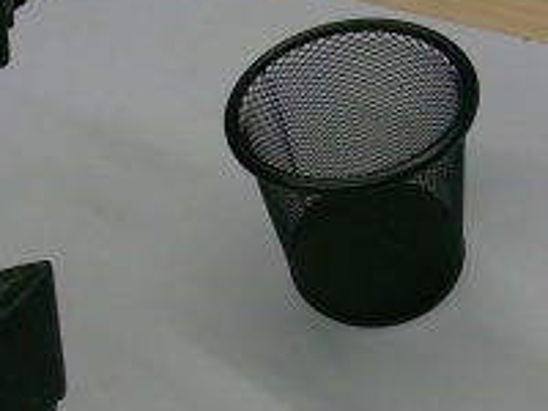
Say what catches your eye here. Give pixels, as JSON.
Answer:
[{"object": "cup", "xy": [352, 173]}]

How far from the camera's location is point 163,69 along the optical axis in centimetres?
42.3

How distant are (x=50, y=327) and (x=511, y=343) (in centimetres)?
20.9

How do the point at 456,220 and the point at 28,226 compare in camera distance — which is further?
the point at 28,226

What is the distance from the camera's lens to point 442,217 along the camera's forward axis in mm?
220

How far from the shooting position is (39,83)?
44.5 cm

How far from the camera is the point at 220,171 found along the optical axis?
1.134 feet

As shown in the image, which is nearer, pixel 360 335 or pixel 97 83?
pixel 360 335

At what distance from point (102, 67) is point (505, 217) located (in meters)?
0.303

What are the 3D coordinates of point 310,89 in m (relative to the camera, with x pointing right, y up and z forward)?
(0.016, 0.049, 0.257)

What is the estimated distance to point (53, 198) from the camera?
1.191ft

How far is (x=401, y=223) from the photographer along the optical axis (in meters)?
0.209

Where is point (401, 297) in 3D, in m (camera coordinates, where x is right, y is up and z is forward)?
(0.054, -0.039, 0.247)

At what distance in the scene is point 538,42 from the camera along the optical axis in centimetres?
35.4

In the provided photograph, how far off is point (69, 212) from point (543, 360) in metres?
0.263

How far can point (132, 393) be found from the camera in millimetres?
266

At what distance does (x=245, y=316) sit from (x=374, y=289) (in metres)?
0.069

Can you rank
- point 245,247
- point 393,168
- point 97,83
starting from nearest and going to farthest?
point 393,168, point 245,247, point 97,83
